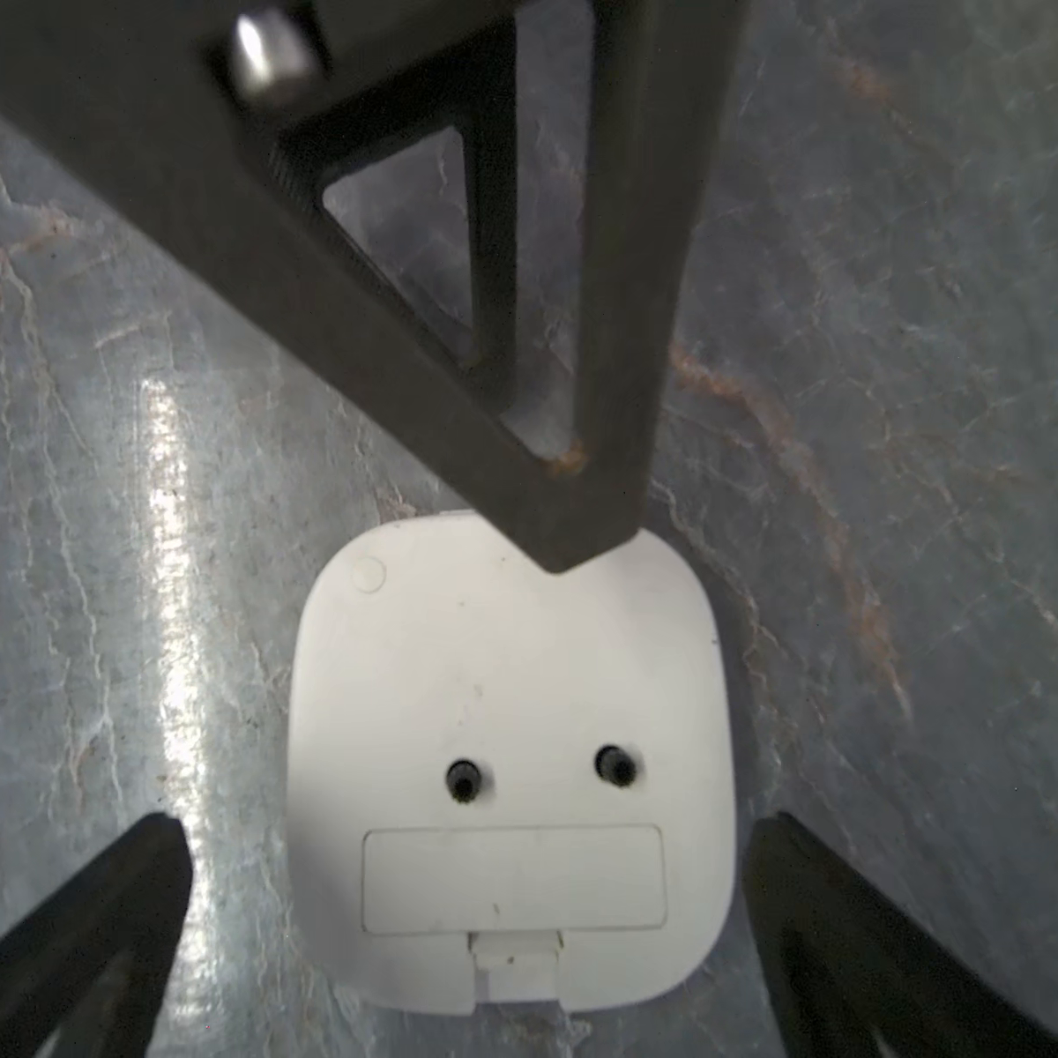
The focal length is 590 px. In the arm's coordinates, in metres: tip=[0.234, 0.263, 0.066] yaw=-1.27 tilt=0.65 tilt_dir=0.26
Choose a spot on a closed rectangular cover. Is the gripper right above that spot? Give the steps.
Closed rectangular cover: pixel (512, 880)
Spot straight below the gripper: (461, 818)
Offset right in the image ≈ 0.010 m
Offset up in the image ≈ -0.009 m
Image right, in the arm's axes = (cos(yaw), sin(yaw)) = (cos(-1.27), sin(-1.27)) = (0.296, -0.955)
Image up, in the arm's axes = (-sin(yaw), cos(yaw)) = (0.955, 0.296)
Move = offset right × image right + offset up × image up = 0.010 × (0.296, -0.955) + (-0.009) × (0.955, 0.296) = (-0.006, -0.012) m
New position = tip + move = (0.234, 0.263) + (-0.006, -0.012) = (0.228, 0.251) m
Length of the move = √((-0.006)² + (-0.012)²) = 0.013 m
Lined up (within 0.02 m)? 0.013 < 0.02, so yes
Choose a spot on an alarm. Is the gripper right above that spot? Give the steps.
Alarm: pixel (512, 733)
Spot straight below the gripper: (461, 818)
Offset right in the image ≈ 0.010 m
Offset up in the image ≈ 0.015 m
Image right, in the arm's axes = (cos(yaw), sin(yaw)) = (cos(-1.27), sin(-1.27)) = (0.296, -0.955)
Image up, in the arm's axes = (-sin(yaw), cos(yaw)) = (0.955, 0.296)
Move = offset right × image right + offset up × image up = 0.010 × (0.296, -0.955) + 0.015 × (0.955, 0.296) = (0.017, -0.005) m
New position = tip + move = (0.234, 0.263) + (0.017, -0.005) = (0.251, 0.258) m
Length of the move = √(0.017² + (-0.005)²) = 0.018 m
Lined up (within 0.02 m)? 0.018 < 0.02, so yes
